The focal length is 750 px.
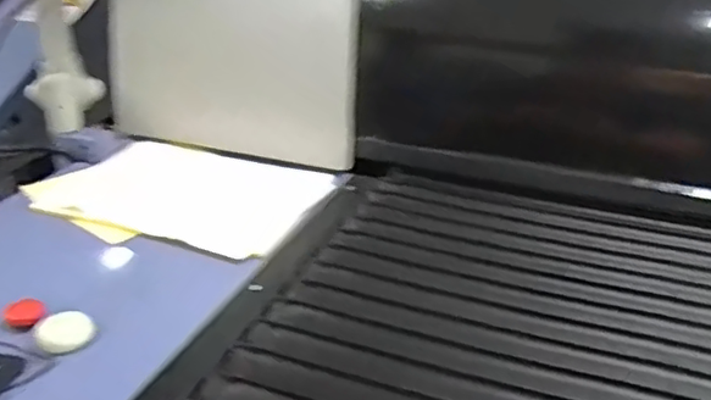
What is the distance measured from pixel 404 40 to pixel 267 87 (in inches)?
14.17

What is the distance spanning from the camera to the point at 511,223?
3.242ft

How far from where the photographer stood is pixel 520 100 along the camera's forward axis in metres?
1.602

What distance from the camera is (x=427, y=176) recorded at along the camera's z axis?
104.9 cm

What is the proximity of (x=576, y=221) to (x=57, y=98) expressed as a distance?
0.738m

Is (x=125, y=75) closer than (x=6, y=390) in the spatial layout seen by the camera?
No

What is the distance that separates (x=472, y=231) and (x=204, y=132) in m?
0.477

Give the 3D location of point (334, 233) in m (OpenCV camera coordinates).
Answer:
(-0.025, 0.041, 0.911)

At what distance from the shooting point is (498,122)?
1.610 meters

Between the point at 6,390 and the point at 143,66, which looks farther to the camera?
the point at 143,66

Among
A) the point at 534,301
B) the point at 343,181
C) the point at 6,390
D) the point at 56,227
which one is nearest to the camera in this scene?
the point at 6,390

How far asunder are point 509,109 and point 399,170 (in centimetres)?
61.7

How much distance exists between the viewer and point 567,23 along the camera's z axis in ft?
5.118

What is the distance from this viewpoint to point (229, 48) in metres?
1.146

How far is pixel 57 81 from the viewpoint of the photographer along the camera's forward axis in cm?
106.8

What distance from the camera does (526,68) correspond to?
5.175ft

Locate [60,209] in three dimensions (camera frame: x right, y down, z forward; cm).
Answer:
(-36.3, 1.1, 93.3)

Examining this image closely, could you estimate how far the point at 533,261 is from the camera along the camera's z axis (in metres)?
0.904

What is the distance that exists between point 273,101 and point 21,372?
659 mm

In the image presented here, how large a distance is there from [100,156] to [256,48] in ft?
0.934

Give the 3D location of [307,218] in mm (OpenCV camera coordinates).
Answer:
(-58, 23, 926)

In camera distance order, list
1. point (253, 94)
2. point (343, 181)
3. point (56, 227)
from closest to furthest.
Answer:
1. point (56, 227)
2. point (343, 181)
3. point (253, 94)

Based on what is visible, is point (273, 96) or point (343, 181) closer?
point (343, 181)
